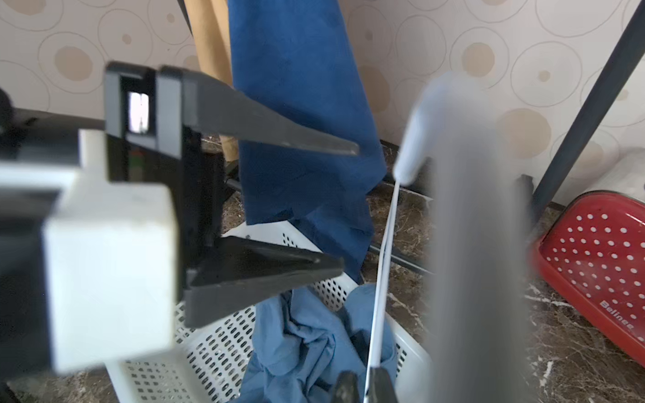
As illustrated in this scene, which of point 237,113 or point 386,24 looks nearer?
point 237,113

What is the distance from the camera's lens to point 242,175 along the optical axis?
0.836 feet

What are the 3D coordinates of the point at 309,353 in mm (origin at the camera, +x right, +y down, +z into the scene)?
(-13, 169, 364)

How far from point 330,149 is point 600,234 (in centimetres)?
40.5

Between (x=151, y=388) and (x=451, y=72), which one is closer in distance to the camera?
(x=151, y=388)

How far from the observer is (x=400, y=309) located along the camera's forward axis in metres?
0.472

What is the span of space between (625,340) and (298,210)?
1.567ft

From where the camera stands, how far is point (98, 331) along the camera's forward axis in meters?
0.067

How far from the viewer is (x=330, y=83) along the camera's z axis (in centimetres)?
21.2

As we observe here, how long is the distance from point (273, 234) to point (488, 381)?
1.475 feet

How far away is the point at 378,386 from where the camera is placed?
80mm

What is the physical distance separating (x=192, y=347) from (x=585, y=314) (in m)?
0.595

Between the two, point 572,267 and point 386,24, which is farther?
point 386,24

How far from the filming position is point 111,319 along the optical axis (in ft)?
0.221

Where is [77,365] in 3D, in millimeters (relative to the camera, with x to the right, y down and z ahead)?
(-49, 31, 68)

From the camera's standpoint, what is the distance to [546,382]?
1.232ft

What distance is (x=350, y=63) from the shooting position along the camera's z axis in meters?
0.207
